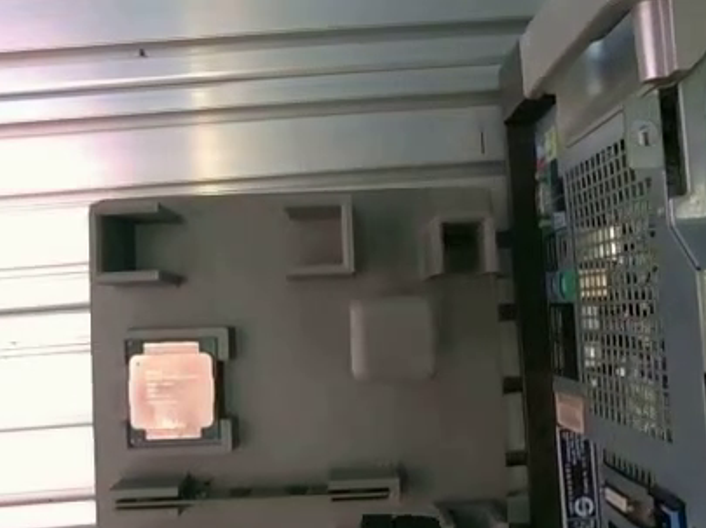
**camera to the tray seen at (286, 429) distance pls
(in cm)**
About 36.3 centimeters from the camera.

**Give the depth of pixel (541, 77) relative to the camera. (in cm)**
It's roughly 30.3 centimeters from the lens.

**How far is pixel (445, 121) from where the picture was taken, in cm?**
Around 38.3 centimeters.

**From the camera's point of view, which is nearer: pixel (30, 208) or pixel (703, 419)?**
I'd say pixel (703, 419).

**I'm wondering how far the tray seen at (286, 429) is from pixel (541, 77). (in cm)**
Roughly 21.4 centimeters.

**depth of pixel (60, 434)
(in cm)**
Pixel (60, 434) sits about 36.6 centimeters away.

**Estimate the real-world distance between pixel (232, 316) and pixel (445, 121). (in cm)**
My estimate is 15.7 centimeters.

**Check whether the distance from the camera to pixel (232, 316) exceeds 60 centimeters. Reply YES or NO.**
NO.

